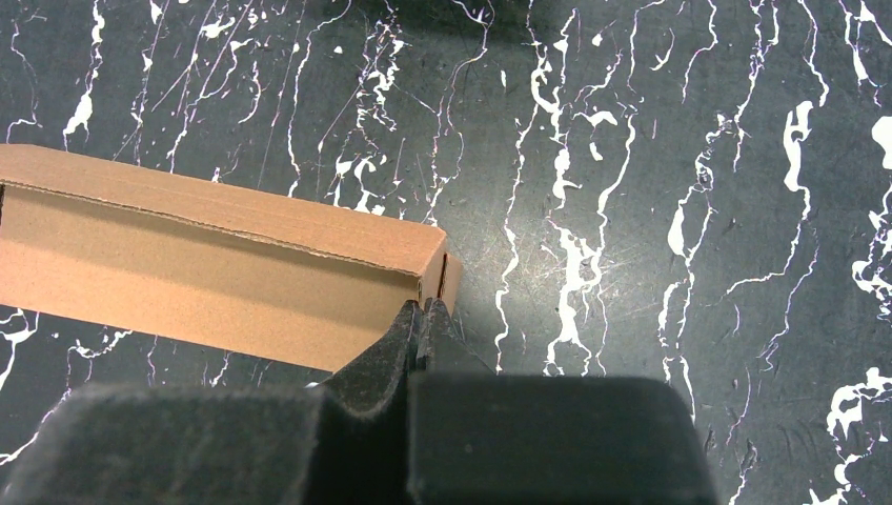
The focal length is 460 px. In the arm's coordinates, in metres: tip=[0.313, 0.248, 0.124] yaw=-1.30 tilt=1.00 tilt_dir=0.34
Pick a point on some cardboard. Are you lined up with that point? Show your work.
Cardboard: at (227, 267)
Going straight down, the gripper lands at: (451, 312)
Error right in the picture ≈ -0.076 m
Error up in the picture ≈ 0.017 m
Picture right, in the arm's axes = (cos(yaw), sin(yaw)) = (cos(-1.30), sin(-1.30)) = (0.267, -0.964)
Picture up, in the arm's axes = (-sin(yaw), cos(yaw)) = (0.964, 0.267)
Move = error right × picture right + error up × picture up = -0.076 × (0.267, -0.964) + 0.017 × (0.964, 0.267) = (-0.004, 0.078) m
New position = tip + move = (0.313, 0.248) + (-0.004, 0.078) = (0.309, 0.326) m
Distance to move = √((-0.004)² + 0.078²) = 0.078 m
Lined up (within 0.02 m)? 0.078 ≥ 0.02, so no
